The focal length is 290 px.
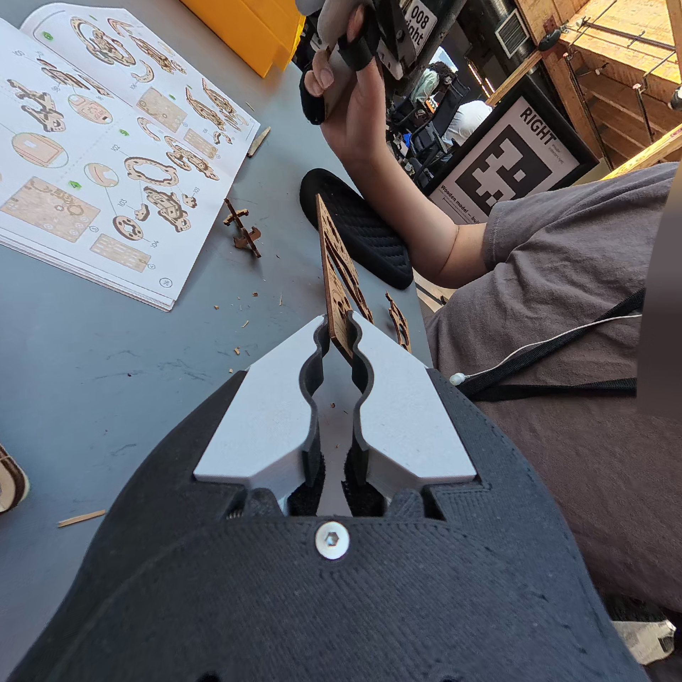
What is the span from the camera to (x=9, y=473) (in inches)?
3.30

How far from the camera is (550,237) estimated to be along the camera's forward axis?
1.045 ft

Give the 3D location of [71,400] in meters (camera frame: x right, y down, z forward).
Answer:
(-0.110, 0.024, 0.117)

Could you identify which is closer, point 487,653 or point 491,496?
point 487,653

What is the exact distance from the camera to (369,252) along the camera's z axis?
1.099 ft

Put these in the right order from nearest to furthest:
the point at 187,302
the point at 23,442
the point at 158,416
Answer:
1. the point at 23,442
2. the point at 158,416
3. the point at 187,302

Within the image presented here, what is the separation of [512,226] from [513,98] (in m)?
0.466

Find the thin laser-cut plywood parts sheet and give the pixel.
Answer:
(342, 267)

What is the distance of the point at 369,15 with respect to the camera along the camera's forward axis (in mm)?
236

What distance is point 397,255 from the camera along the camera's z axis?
1.271 ft

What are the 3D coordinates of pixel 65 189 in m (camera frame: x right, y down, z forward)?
(-0.143, -0.079, 0.149)

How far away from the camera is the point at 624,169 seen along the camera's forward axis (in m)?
4.014

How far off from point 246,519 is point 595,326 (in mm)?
315

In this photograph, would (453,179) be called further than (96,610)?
Yes

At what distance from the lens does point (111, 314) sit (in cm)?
14.2

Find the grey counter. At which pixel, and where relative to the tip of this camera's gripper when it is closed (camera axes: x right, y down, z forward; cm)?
(111, 369), offset (-10.5, 2.7, -2.2)

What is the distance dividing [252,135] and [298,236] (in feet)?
0.452

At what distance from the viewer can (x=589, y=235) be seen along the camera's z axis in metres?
0.291

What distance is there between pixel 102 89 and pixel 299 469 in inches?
10.87
